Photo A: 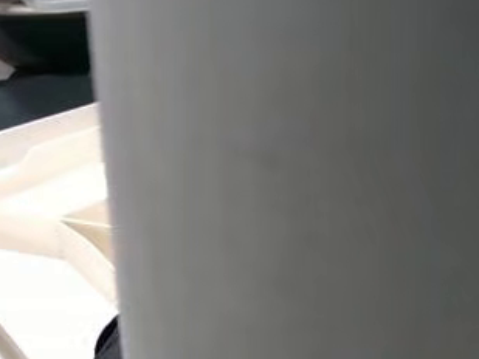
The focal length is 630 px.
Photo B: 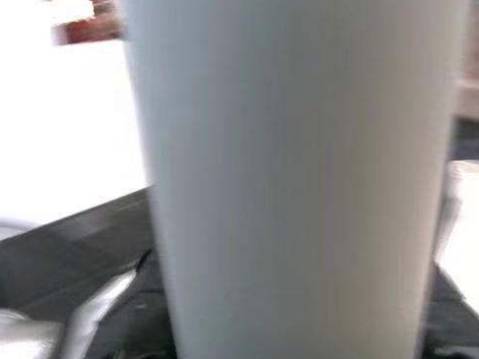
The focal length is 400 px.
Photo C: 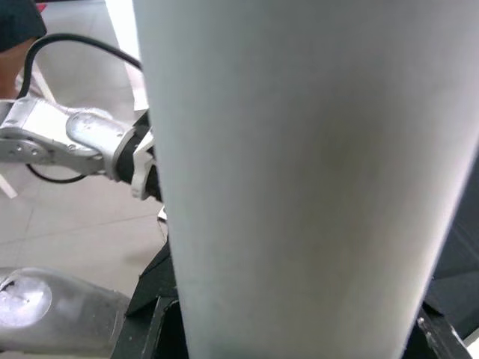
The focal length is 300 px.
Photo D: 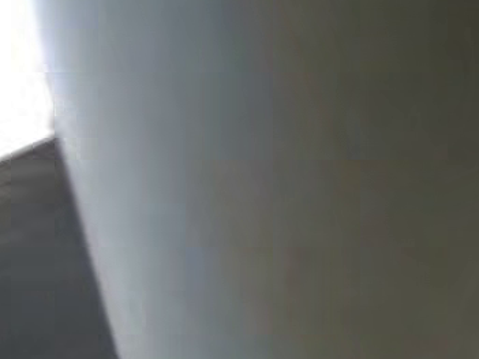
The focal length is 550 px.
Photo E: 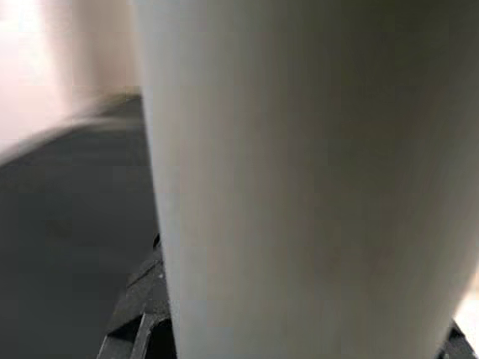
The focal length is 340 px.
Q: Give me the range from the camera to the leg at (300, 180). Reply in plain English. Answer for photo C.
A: The depth is 4.4 cm.
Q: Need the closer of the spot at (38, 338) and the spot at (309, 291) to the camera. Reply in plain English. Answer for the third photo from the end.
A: The spot at (309, 291) is nearer.
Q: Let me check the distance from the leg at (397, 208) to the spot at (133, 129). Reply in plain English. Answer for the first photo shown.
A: Looks like 2.1 cm.
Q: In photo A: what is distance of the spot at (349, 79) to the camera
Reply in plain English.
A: About 4.2 cm.
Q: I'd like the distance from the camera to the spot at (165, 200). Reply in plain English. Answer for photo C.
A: About 5.6 cm from the camera.
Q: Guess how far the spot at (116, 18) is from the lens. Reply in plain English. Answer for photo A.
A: Approximately 4.7 cm.
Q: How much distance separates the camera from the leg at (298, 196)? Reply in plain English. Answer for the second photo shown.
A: It's roughly 5.1 cm from the lens.
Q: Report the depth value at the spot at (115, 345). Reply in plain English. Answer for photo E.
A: It's about 6.0 cm away.
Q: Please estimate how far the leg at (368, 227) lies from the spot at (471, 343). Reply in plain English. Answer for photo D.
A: My estimate is 1.5 cm.
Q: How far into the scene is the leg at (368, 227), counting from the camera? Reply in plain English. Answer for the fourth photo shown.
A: I'd estimate 4.4 cm.
